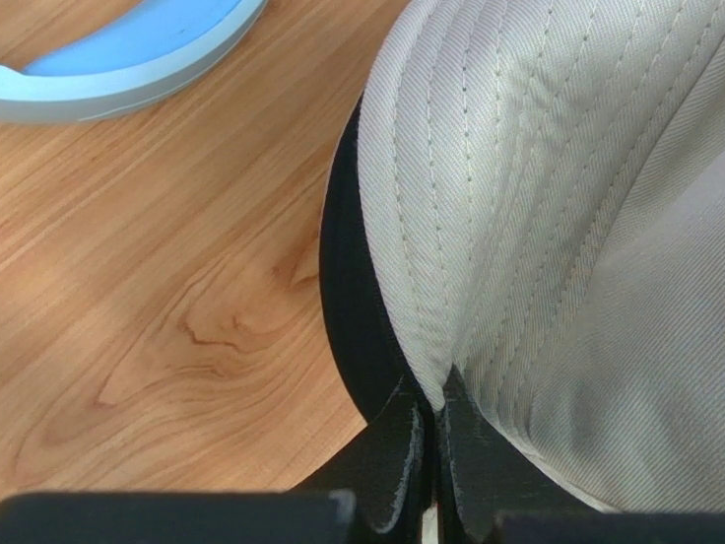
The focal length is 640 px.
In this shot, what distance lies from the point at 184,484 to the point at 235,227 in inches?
3.99

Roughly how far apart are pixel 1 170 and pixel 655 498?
9.29 inches

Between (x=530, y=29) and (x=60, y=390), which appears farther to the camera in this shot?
(x=60, y=390)

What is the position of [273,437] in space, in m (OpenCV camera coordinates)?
(-0.035, 0.066, 0.260)

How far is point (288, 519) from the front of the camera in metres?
0.033

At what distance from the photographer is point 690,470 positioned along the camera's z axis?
12.8 cm

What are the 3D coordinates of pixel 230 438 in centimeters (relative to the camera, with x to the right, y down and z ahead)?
(-5.1, 6.5, 25.6)

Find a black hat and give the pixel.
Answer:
(347, 277)

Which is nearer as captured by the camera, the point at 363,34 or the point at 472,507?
the point at 472,507

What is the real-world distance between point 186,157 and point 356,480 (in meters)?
0.199

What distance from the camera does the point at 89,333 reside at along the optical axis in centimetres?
24.6

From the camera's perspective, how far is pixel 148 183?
0.253 m

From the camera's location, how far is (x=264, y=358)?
260mm

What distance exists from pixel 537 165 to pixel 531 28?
0.093ft

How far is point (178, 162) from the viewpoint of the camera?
0.255 m

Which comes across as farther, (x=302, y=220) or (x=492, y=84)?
(x=302, y=220)

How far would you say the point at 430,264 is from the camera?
0.128 meters

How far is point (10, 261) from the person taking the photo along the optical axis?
9.48 inches
